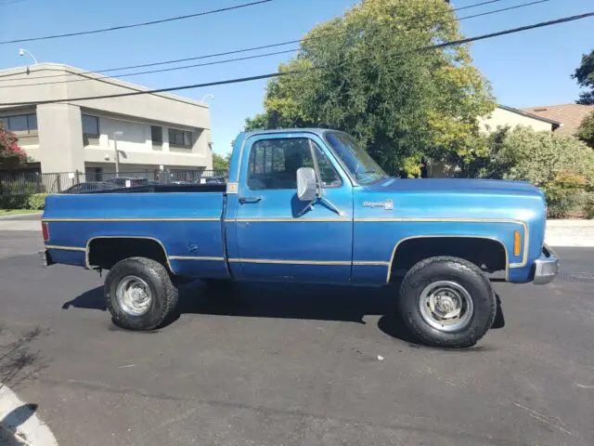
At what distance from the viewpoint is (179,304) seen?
6.52 m

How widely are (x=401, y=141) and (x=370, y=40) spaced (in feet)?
10.2

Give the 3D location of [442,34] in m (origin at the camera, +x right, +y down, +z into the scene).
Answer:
(6.98, -9.03, 23.00)

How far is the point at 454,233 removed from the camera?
4418mm

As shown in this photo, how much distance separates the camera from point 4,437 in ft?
10.8

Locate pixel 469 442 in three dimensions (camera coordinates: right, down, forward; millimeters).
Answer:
(1109, 1414, 3084)

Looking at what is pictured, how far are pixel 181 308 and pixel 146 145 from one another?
3342cm

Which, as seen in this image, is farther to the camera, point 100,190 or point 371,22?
point 371,22

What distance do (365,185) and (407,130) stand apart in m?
10.1

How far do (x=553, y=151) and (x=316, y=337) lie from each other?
14789 millimetres

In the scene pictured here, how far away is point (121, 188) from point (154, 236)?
4.67 feet

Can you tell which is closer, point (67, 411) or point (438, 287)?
point (67, 411)

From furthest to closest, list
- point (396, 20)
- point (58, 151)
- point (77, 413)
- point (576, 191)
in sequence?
1. point (58, 151)
2. point (396, 20)
3. point (576, 191)
4. point (77, 413)

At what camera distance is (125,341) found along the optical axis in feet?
16.9

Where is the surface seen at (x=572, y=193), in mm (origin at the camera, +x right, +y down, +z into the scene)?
(8508, -904, 14805)

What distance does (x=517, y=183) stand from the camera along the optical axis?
17.0ft

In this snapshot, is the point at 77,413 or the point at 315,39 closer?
the point at 77,413

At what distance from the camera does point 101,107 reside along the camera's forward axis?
31.5m

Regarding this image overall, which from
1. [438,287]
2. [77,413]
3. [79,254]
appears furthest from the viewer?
[79,254]

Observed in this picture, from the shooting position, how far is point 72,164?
96.0 feet

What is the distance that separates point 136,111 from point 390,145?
84.0 ft

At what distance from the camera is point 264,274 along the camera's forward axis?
16.7ft

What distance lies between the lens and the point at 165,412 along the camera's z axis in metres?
3.59
